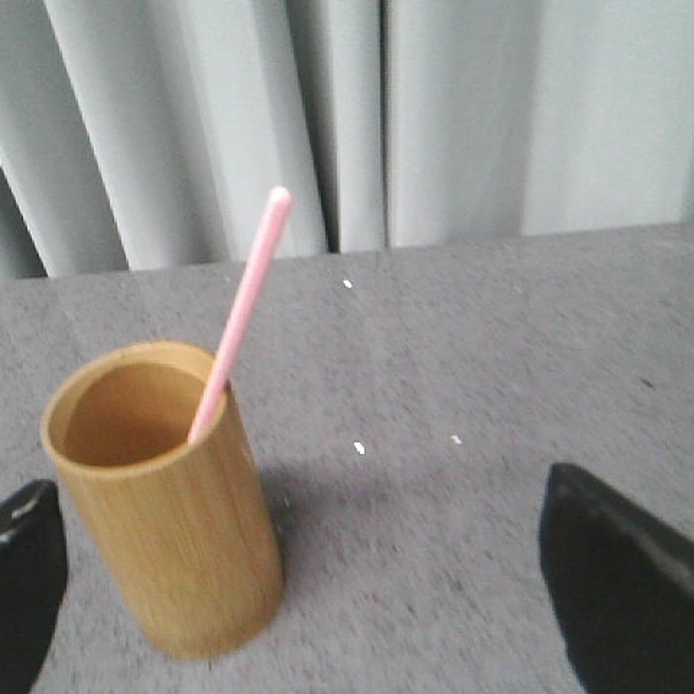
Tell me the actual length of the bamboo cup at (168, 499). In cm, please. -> 14.9 cm
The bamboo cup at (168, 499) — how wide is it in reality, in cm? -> 7.2 cm
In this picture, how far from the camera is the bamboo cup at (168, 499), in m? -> 0.274 m
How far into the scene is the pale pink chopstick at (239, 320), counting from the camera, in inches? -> 10.7 in
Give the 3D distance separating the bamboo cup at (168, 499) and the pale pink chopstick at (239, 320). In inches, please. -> 2.9 in
